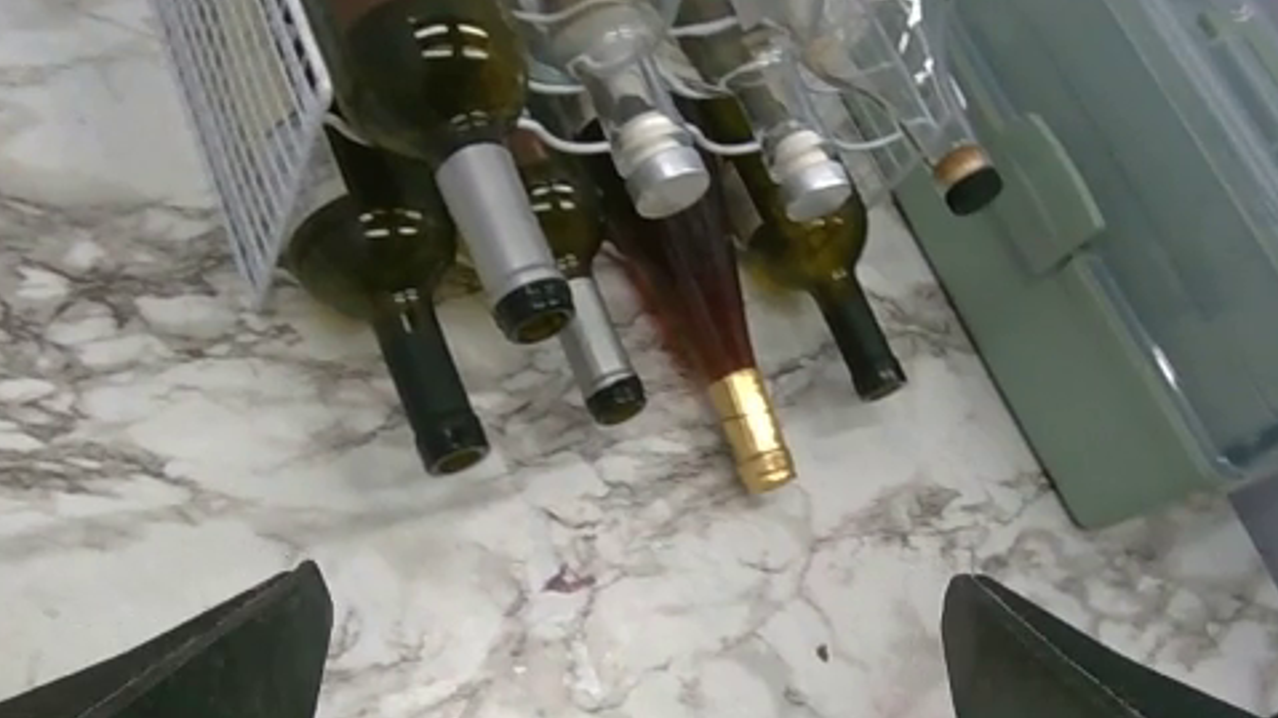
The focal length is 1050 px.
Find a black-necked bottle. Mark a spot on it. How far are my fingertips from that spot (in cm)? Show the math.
Where the fingertips would meet: at (633, 596), depth ≈ 14.9 cm
Black-necked bottle: at (420, 44), depth ≈ 36.7 cm
Ahead = object depth - fingertip depth = 36.7 - 14.9 = 21.8 cm
Right of the fingertips ≈ -8.5 cm
Down from the fingertips ≈ -16.7 cm
Straight-line distance = sqrt(ahead^2 + right^2 + down^2) = sqrt(21.8^2 + (-8.5)^2 + (-16.7)^2) = 28.7 cm
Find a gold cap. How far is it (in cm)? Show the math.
Position in the image: (740, 399)
Edge pixels: (730, 374), (775, 488)
Size in pixels = sqrt((775 - 730)^2 + (488 - 374)^2) = 123 px
True size ≈ 6.5 cm
Depth = focal length * true size / size in pixels = 1050 * 6.5 / 123 = 55.5 cm
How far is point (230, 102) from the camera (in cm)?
45.0
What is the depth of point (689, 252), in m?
0.564
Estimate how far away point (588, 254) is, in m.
0.520
